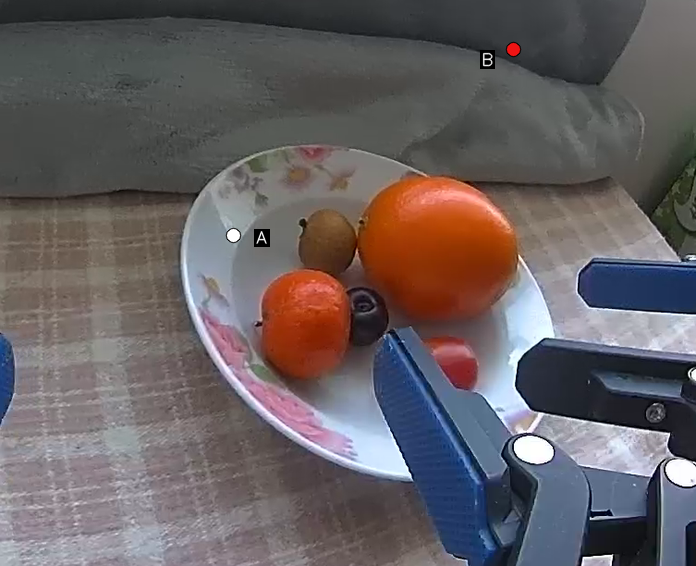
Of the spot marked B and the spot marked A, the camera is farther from the spot marked B.
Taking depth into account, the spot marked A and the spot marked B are 268 millimetres apart.
